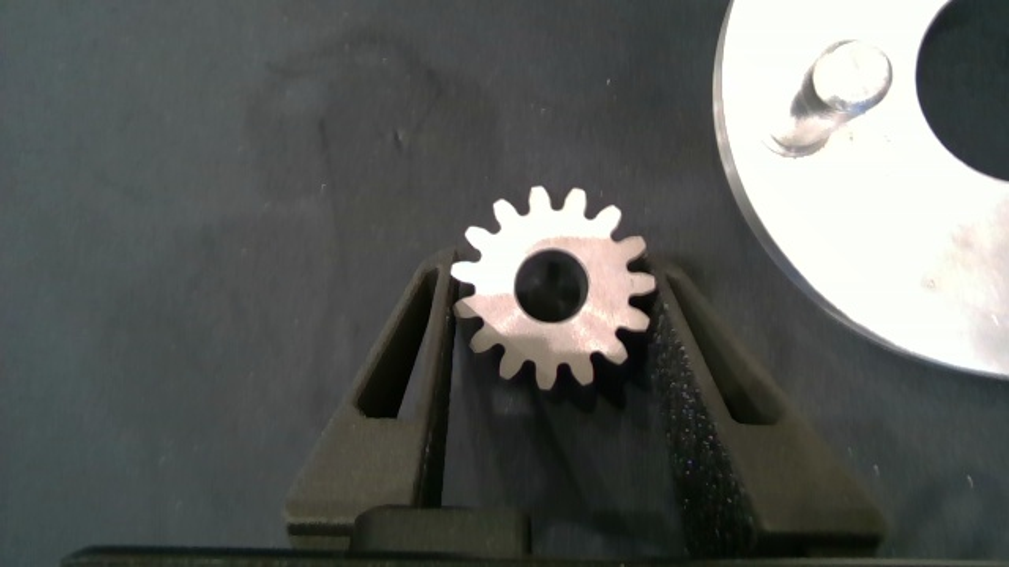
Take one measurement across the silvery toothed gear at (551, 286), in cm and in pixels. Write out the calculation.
Physical size ≈ 3.9 cm
Edges: (475, 293), (653, 277)
Apparent size = √((653 − 475)² + (293 − 277)²) = 179 px
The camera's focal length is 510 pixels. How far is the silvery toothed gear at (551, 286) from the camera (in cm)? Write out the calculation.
Distance = focal length × physical size / apparent size = 510 × 3.9 / 179 = 11.1 cm
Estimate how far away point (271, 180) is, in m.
0.138
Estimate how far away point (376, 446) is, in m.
0.071
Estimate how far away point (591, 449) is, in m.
0.128
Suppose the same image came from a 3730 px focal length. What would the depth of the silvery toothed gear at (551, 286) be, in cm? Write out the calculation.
Distance = focal length × physical size / apparent size = 3730 × 3.9 / 179 = 81.3 cm
